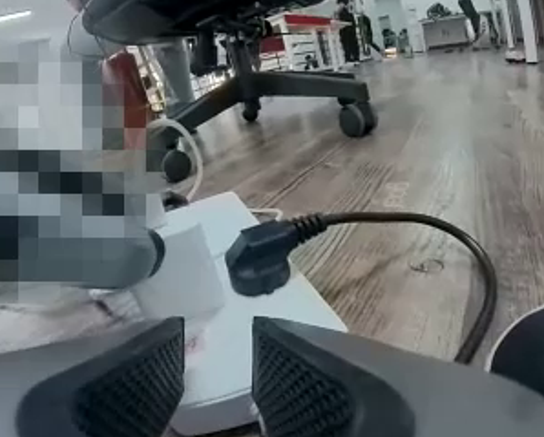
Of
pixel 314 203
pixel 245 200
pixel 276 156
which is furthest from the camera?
pixel 276 156

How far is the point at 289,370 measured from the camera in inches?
3.34

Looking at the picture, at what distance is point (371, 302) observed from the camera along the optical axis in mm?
171

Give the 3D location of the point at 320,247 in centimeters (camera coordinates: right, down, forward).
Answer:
(4.1, 2.5, 23.3)

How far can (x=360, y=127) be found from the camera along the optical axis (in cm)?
47.6

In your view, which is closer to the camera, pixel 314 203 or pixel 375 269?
pixel 375 269

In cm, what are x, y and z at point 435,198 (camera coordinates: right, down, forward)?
(16.2, -1.7, 25.8)

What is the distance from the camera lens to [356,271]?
19.9 centimetres

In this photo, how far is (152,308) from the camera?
0.126 m

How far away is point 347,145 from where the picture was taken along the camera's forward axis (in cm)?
46.8

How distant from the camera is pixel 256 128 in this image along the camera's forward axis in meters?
0.818

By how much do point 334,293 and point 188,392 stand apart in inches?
4.45

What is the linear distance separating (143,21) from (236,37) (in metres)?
0.234

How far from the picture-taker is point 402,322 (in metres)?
0.152

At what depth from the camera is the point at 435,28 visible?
433.4cm

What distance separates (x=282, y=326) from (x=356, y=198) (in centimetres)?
22.3

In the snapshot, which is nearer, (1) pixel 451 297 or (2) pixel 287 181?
(1) pixel 451 297

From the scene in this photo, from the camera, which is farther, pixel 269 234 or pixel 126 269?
pixel 269 234

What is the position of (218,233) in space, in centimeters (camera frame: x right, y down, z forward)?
(-4.5, 1.3, 22.7)

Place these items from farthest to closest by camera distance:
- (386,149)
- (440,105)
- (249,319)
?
1. (440,105)
2. (386,149)
3. (249,319)

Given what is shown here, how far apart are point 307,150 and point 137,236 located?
1.435 feet

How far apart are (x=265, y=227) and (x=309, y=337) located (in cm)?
7.5

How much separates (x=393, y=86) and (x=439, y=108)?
543 millimetres
